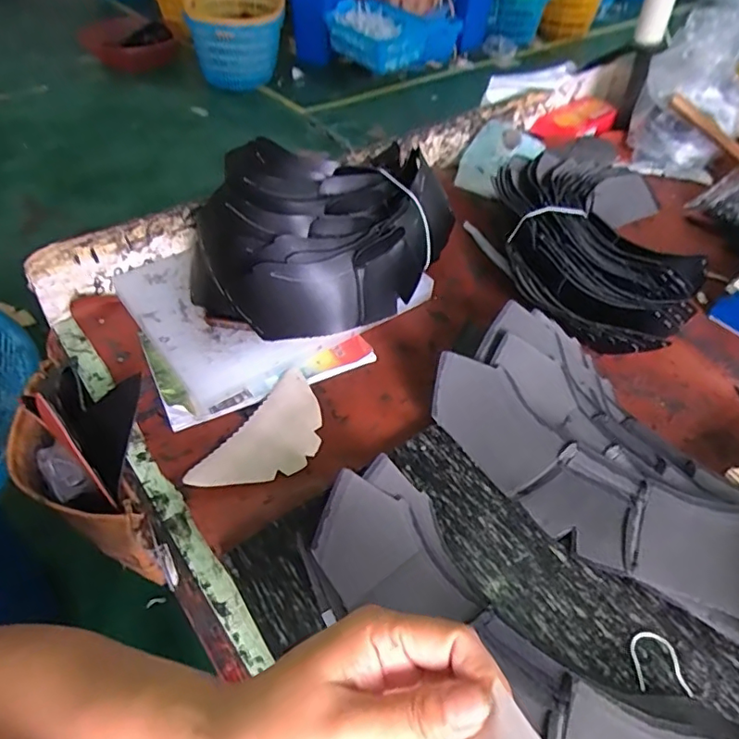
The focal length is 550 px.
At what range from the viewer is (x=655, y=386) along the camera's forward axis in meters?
0.567

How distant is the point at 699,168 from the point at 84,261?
85.9 cm

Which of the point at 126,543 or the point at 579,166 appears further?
the point at 579,166

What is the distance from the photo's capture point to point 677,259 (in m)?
0.575

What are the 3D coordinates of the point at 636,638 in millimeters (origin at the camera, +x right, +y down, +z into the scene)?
(188, 189, 386)

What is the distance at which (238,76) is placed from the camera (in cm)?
240.1

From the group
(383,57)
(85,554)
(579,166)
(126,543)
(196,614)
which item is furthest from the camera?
(383,57)

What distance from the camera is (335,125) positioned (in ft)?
8.066

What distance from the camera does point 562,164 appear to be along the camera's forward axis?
0.684 meters

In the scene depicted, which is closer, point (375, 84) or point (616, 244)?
point (616, 244)

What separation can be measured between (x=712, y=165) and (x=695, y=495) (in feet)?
2.138

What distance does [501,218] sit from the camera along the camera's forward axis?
0.720 m

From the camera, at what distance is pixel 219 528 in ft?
1.424

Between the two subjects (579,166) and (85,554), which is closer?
(579,166)

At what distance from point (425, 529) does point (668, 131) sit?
2.514 feet

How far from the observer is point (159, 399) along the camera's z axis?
52.4 cm

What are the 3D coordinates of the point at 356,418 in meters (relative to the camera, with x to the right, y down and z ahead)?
(-0.012, 0.046, 0.525)

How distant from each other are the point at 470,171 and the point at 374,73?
6.852 ft

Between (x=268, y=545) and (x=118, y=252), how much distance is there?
1.182 feet

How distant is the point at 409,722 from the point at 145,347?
0.464m

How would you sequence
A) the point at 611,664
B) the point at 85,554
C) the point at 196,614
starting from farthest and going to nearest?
the point at 85,554
the point at 196,614
the point at 611,664

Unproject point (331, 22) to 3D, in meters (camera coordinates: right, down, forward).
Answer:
(-0.157, -1.455, 2.304)

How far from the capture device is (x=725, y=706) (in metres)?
0.359
